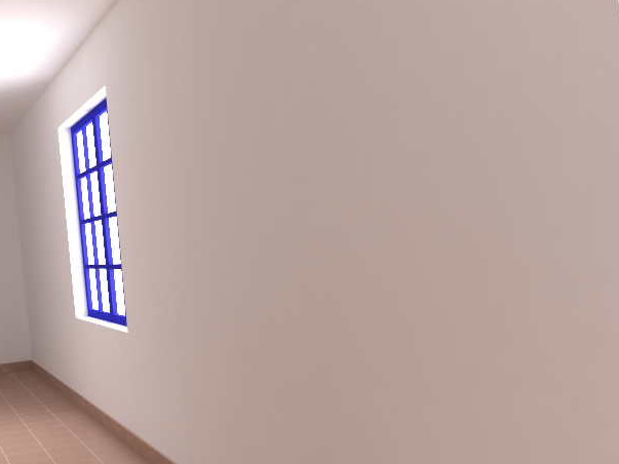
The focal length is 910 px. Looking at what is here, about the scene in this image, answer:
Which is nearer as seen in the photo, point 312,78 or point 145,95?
point 312,78

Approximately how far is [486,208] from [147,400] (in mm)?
3351

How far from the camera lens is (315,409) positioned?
289 centimetres

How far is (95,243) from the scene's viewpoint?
21.1 ft

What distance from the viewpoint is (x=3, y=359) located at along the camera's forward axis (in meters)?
9.40

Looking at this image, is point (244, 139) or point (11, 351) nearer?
point (244, 139)

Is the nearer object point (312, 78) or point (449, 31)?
point (449, 31)

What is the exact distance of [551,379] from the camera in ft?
6.02

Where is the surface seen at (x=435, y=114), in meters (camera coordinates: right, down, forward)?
(0.29, -0.27, 2.15)

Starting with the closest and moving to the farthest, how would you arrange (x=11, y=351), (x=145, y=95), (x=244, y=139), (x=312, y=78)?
(x=312, y=78) → (x=244, y=139) → (x=145, y=95) → (x=11, y=351)

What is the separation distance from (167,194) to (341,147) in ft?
5.93

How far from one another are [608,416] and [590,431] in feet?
0.20

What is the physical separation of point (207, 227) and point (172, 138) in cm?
57

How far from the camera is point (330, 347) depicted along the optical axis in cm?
276

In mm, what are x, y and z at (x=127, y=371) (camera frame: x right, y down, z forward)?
(-1079, 825, 5321)

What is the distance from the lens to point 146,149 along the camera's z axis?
14.9ft

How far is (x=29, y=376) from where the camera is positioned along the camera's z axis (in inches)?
353

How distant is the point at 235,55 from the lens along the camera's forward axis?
130 inches

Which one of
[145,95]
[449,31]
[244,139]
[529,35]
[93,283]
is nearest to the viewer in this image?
[529,35]

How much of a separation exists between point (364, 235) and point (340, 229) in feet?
0.49

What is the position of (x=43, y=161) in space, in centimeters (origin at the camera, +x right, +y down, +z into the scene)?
(-223, -59, 757)

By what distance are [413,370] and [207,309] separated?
5.44 ft

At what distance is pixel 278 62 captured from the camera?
296cm
